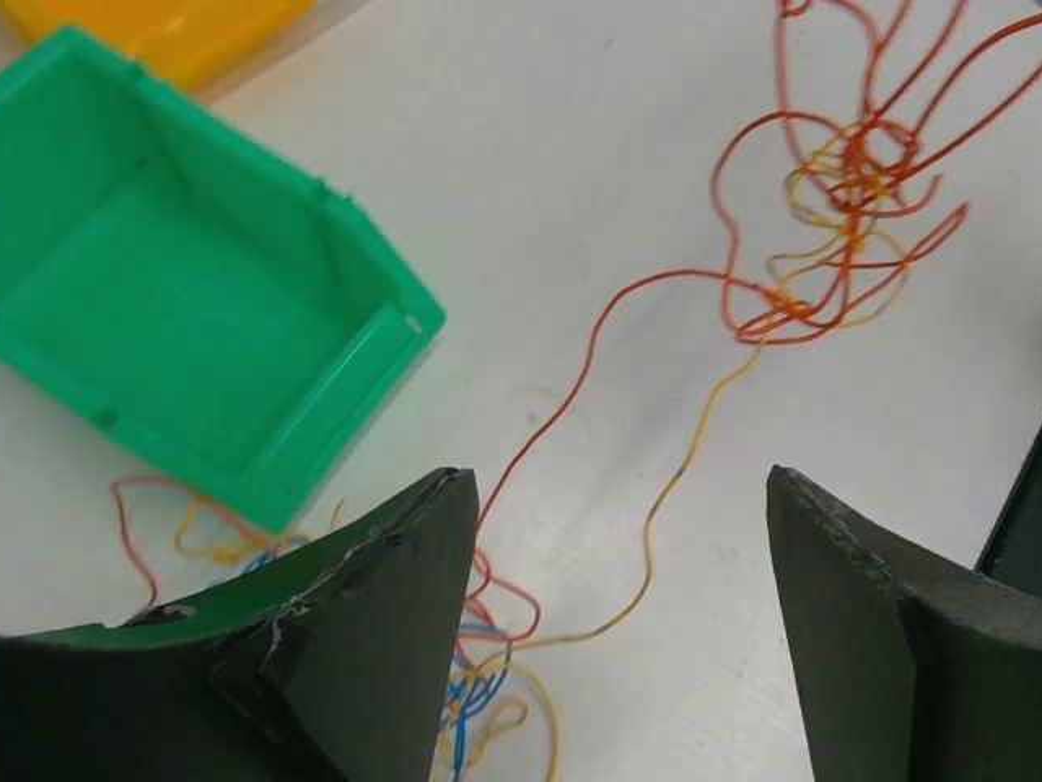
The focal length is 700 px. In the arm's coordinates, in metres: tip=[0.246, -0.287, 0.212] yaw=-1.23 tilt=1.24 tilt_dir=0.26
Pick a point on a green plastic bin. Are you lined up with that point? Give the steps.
Green plastic bin: at (192, 292)
Where the gripper would land if it went straight down: (530, 579)
Error right in the image ≈ -0.168 m
Error up in the image ≈ 0.128 m
Image right, in the arm's axes = (cos(yaw), sin(yaw)) = (cos(-1.23), sin(-1.23)) = (0.334, -0.942)
Image up, in the arm's axes = (-sin(yaw), cos(yaw)) = (0.942, 0.334)
Move = error right · image right + error up · image up = -0.168 · (0.334, -0.942) + 0.128 · (0.942, 0.334) = (0.064, 0.201) m
Goal = tip + move = (0.246, -0.287) + (0.064, 0.201) = (0.310, -0.086) m
Distance to move = √(0.064² + 0.201²) = 0.211 m
Lined up (within 0.02 m)? 0.211 ≥ 0.02, so no
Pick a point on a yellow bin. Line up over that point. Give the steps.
Yellow bin: at (188, 36)
Where the gripper would land if it went straight down: (530, 579)
Error right in the image ≈ -0.178 m
Error up in the image ≈ 0.238 m
Image right, in the arm's axes = (cos(yaw), sin(yaw)) = (cos(-1.23), sin(-1.23)) = (0.334, -0.942)
Image up, in the arm's axes = (-sin(yaw), cos(yaw)) = (0.942, 0.334)
Move = error right · image right + error up · image up = -0.178 · (0.334, -0.942) + 0.238 · (0.942, 0.334) = (0.165, 0.247) m
Goal = tip + move = (0.246, -0.287) + (0.165, 0.247) = (0.411, -0.040) m
Distance to move = √(0.165² + 0.247²) = 0.297 m
Already lined up (within 0.02 m)? 0.297 ≥ 0.02, so no
